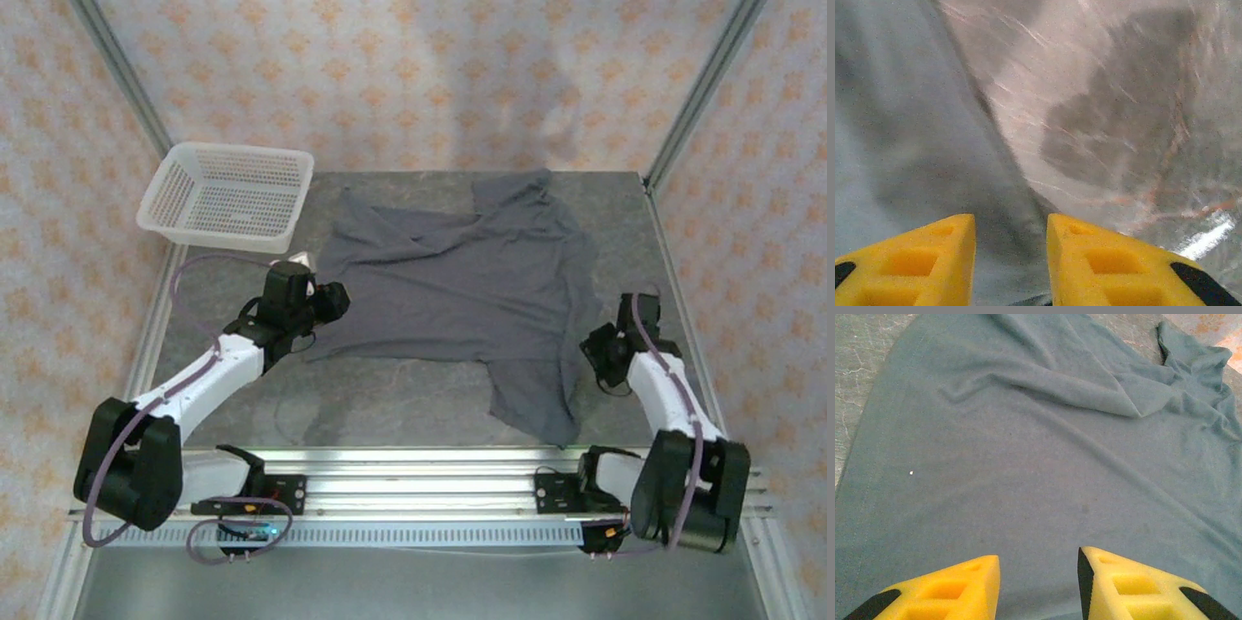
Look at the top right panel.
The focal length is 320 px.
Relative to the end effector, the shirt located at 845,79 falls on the left.
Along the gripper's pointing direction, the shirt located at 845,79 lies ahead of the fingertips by 3.5 inches.
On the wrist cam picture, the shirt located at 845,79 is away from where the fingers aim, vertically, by 0.5 inches up.
